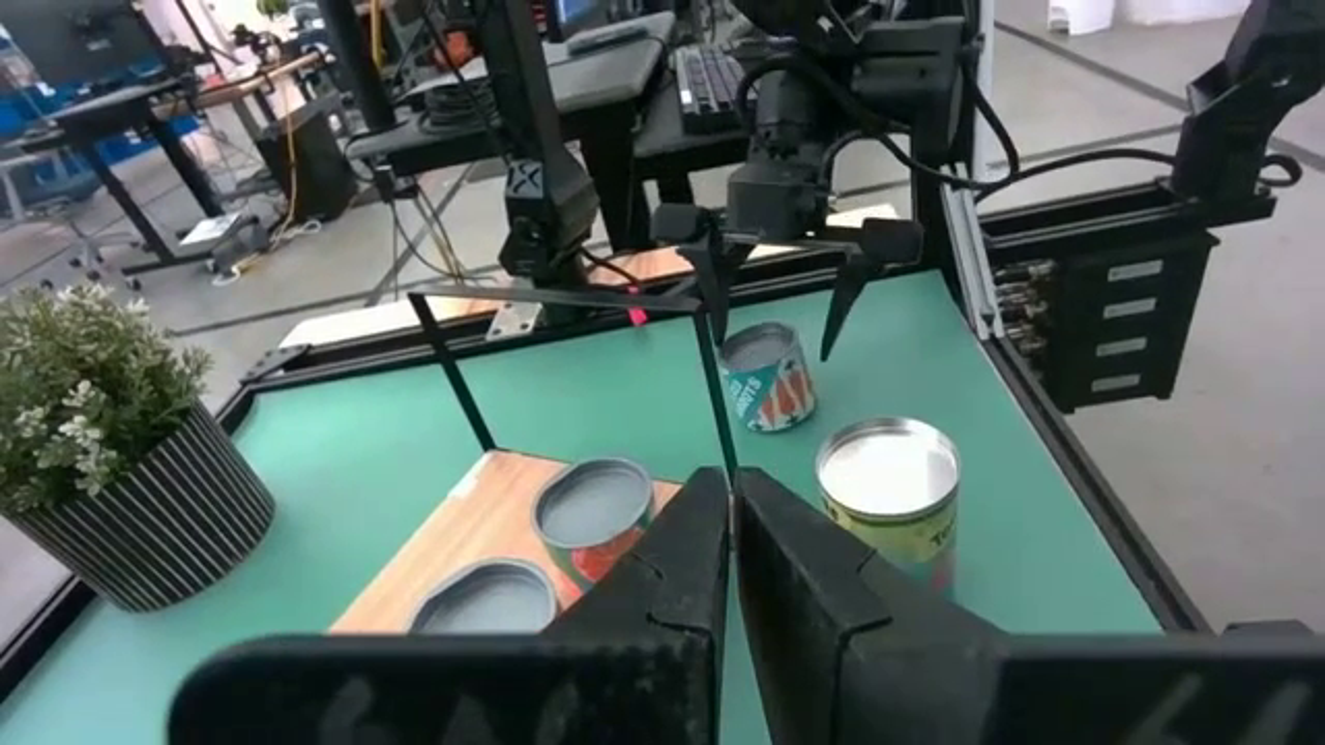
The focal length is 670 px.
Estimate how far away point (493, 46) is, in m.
0.52
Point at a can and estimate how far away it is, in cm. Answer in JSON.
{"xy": [885, 464], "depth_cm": 32.4}
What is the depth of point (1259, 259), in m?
1.90
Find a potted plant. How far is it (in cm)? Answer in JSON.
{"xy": [135, 495], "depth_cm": 45.2}
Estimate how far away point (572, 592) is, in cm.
36.1
